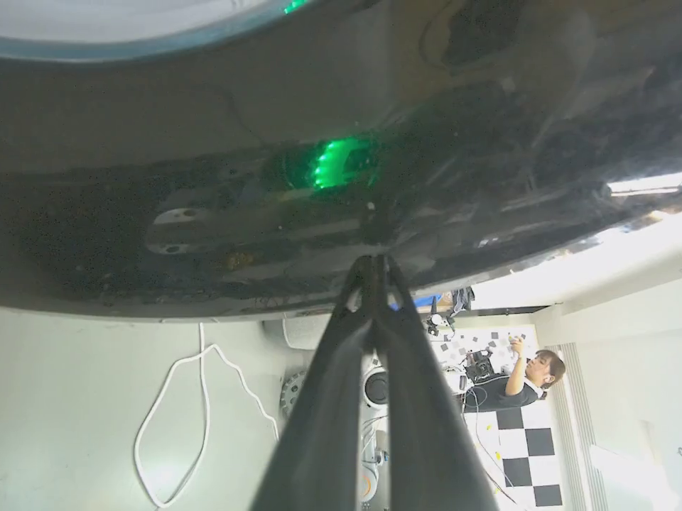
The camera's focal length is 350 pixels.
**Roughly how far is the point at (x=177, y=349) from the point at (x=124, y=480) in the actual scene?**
Going straight from the point at (x=177, y=349) to the point at (x=124, y=480) covers 26.3 cm.

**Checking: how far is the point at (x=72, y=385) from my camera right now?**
The distance from the camera to the point at (x=72, y=385) is 59.1 cm.

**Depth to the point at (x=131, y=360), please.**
The point at (x=131, y=360) sits 71.4 cm from the camera.

